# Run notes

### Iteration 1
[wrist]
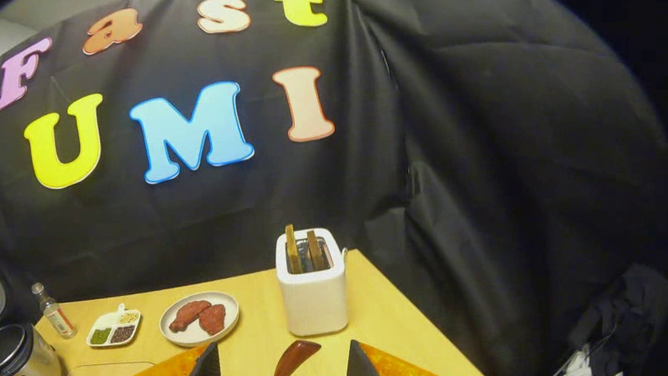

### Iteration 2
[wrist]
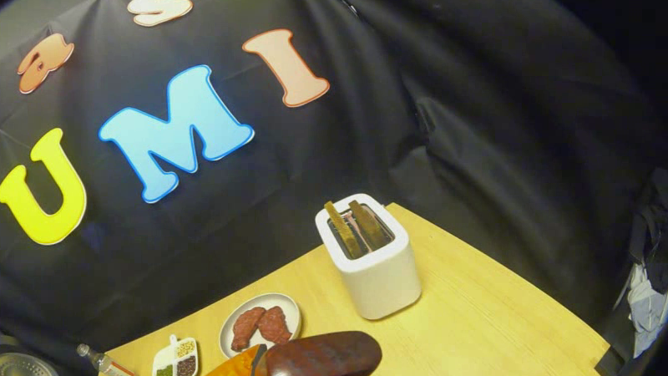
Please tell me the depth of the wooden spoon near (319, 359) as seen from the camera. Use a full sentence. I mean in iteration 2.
Looking through the camera, the wooden spoon near (319, 359) is about 0.058 m away.

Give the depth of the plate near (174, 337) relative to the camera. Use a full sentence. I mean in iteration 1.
The scene depth at the plate near (174, 337) is 0.432 m.

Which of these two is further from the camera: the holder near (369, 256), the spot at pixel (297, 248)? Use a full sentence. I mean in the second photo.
Between the holder near (369, 256) and the spot at pixel (297, 248), the greater distance from the camera belongs to the spot at pixel (297, 248).

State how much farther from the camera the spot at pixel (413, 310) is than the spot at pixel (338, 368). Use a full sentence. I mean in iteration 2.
The camera's distance to the spot at pixel (413, 310) is greater than its distance to the spot at pixel (338, 368) by 0.380 m.

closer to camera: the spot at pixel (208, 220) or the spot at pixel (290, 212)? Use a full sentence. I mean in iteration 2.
The nearer to the camera, of the spot at pixel (208, 220) and the spot at pixel (290, 212), is the spot at pixel (208, 220).

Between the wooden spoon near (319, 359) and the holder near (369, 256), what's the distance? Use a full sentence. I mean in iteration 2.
Between the wooden spoon near (319, 359) and the holder near (369, 256), the distance is 0.345 m.

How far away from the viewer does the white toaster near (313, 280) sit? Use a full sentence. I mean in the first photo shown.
The camera is separated from the white toaster near (313, 280) by 0.432 m.

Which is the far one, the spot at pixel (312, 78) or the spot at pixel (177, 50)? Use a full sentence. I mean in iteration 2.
In terms of distance to the camera, between the spot at pixel (312, 78) and the spot at pixel (177, 50) the larger belongs to the spot at pixel (312, 78).

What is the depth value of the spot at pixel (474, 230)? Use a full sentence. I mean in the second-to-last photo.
From where the picture was taken, the spot at pixel (474, 230) is about 0.828 m away.

